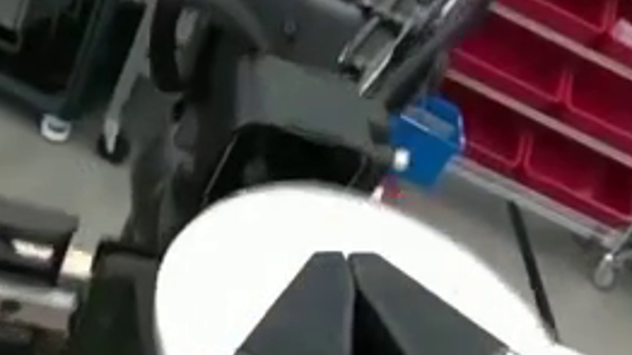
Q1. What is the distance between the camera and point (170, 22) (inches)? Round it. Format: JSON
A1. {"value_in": 12}

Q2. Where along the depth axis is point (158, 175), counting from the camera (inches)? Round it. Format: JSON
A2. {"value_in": 11}

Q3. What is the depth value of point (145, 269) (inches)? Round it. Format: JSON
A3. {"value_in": 10}

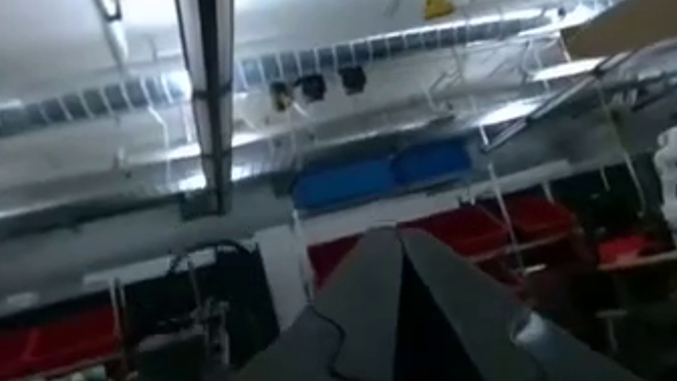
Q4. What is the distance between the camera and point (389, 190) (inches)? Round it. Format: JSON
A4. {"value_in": 135}

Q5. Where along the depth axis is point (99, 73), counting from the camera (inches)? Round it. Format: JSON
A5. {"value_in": 145}

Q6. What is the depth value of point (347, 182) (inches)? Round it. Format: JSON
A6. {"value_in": 136}

